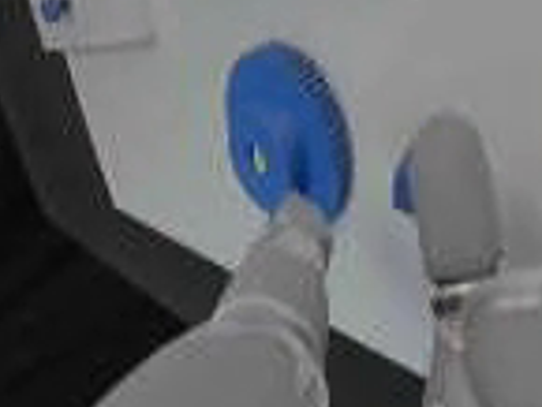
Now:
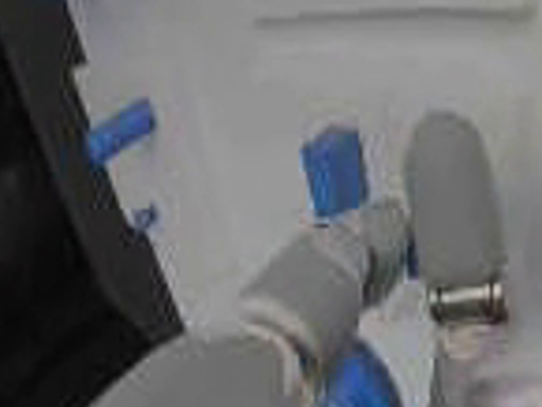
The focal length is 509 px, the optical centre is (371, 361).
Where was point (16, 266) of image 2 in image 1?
out of view
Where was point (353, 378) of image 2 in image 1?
[282, 96]
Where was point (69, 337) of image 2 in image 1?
[15, 291]
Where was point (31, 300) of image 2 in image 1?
out of view
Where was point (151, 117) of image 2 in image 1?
out of view
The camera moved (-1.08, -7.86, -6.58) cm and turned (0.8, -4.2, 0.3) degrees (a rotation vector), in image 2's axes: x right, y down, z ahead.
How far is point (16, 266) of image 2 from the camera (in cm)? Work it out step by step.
Match in image 1: out of view, so can't triangulate
Depth ≈ 113.7 cm
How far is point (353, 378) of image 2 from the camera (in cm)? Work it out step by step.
Match in image 1: (282, 96)
Lens distortion: too large to triangulate
Depth ≈ 23.7 cm
